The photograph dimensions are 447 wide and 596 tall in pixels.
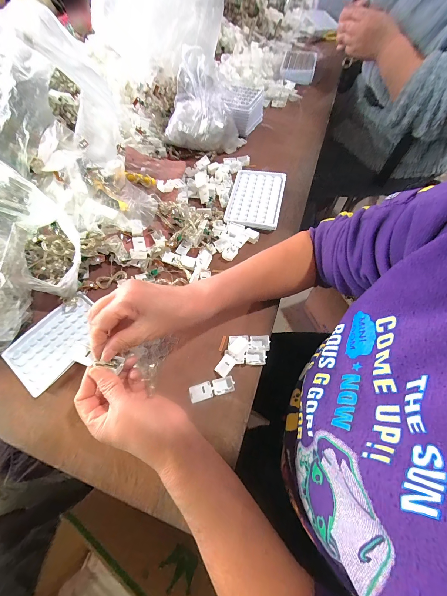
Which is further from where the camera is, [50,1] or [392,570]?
[50,1]

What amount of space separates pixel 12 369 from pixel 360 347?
1.432 ft

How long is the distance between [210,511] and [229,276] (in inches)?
9.19

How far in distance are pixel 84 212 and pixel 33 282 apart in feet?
0.446

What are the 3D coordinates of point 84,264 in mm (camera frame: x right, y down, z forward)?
(-231, -56, 413)

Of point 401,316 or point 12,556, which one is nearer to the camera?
point 401,316

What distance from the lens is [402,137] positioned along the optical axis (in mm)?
684

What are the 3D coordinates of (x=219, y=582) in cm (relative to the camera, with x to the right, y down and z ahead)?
(-0.3, 23.9, 20.8)

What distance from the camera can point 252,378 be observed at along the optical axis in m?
0.321

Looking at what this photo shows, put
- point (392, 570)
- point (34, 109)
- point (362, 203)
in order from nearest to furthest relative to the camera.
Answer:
point (392, 570), point (34, 109), point (362, 203)

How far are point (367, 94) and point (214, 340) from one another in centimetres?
90.3

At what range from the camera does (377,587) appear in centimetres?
16.1

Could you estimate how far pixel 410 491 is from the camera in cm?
15.0

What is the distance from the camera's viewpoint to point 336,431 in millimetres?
218

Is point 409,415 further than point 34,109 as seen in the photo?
No

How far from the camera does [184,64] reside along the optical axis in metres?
0.478

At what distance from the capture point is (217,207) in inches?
18.72

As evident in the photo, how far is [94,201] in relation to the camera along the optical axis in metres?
0.398

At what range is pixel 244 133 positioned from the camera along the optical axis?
589 millimetres

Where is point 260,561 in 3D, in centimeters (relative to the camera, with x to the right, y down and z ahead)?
(3.0, 21.8, 20.5)

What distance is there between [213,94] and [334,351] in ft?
1.776

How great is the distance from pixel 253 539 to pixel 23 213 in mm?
487

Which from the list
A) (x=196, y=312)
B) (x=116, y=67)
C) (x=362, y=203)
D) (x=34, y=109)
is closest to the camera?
(x=196, y=312)
